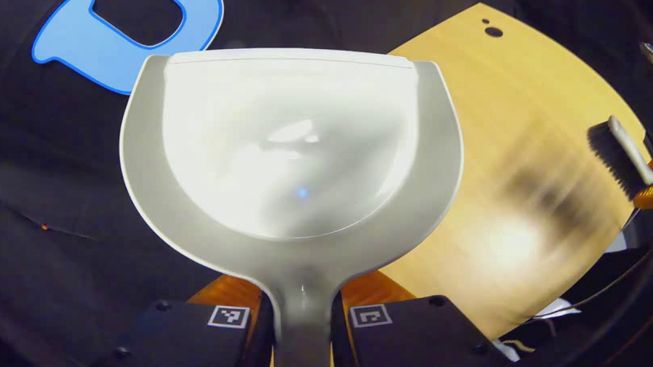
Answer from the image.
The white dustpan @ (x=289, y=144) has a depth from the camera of 13.1 centimetres.
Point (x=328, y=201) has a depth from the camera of 13.5 centimetres.
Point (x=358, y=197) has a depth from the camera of 13.8 centimetres.
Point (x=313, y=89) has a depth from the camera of 12.9 centimetres.
